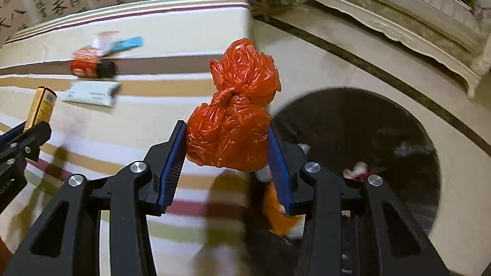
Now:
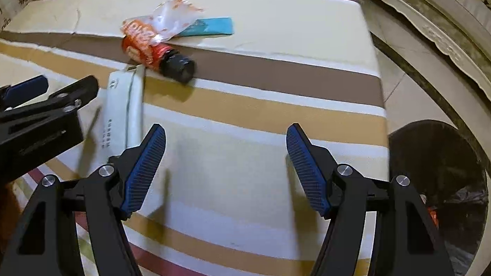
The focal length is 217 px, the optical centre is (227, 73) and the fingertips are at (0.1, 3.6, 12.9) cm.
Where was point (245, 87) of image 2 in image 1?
[145, 75]
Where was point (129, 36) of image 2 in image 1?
[77, 59]
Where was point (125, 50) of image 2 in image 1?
[72, 70]
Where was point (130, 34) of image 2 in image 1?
[78, 58]
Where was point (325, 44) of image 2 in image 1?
[203, 41]
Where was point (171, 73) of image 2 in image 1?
[103, 75]
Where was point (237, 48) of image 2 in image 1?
[143, 54]
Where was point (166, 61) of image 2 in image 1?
[99, 69]
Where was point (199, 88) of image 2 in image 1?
[119, 80]
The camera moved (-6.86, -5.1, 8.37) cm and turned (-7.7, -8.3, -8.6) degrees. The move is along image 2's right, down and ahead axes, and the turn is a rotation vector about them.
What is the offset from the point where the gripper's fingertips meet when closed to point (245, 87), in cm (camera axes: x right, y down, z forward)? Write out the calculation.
Same point in image 1: (145, 75)
Lens distortion: too large to triangulate
Depth ~ 15.8 cm
Right of the camera = (x - centre x) * depth / focal length = (245 - 227) * 15.8 / 217 = 1.3 cm
Down from the camera = (y - centre y) * depth / focal length = (87 - 73) * 15.8 / 217 = 1.0 cm
Offset = (right, down, depth) - fingertips = (1.3, 1.0, 15.8) - (0.1, 3.6, 12.9) = (1.2, -2.6, 2.9) cm
Between the fingers? no
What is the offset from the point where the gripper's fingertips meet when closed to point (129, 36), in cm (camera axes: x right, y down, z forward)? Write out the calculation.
Same point in image 1: (77, 59)
Lens distortion: too large to triangulate
Depth ~ 16.7 cm
Right of the camera ~ -8.2 cm
Down from the camera ~ -3.1 cm
Offset = (right, down, depth) - fingertips = (-8.2, -3.1, 16.7) - (0.1, 3.6, 12.9) = (-8.3, -6.7, 3.8) cm
Between the fingers? no
